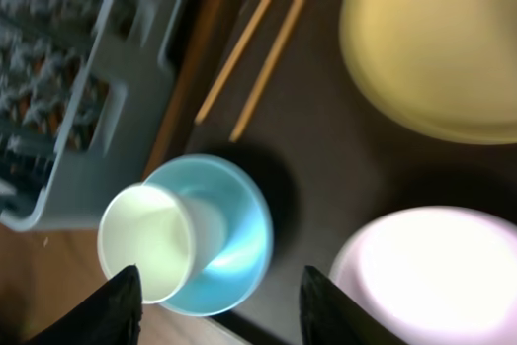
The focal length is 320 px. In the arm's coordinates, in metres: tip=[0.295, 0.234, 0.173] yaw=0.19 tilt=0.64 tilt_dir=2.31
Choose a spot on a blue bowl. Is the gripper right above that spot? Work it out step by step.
Blue bowl: pixel (203, 177)
Spot straight below the gripper: (297, 241)
Gap right in the picture ≈ -0.069 m
Gap up in the picture ≈ 0.051 m
Picture right, in the arm's axes = (cos(yaw), sin(yaw)) = (cos(0.19), sin(0.19)) = (0.982, 0.189)
Picture up, in the arm's axes = (-sin(yaw), cos(yaw)) = (-0.189, 0.982)
Move = gap right × picture right + gap up × picture up = -0.069 × (0.982, 0.189) + 0.051 × (-0.189, 0.982) = (-0.077, 0.037) m
New position = tip + move = (0.295, 0.234) + (-0.077, 0.037) = (0.218, 0.271) m
Length of the move = √((-0.077)² + 0.037²) = 0.085 m
Lined up (within 0.02 m)? 0.085 ≥ 0.02, so no
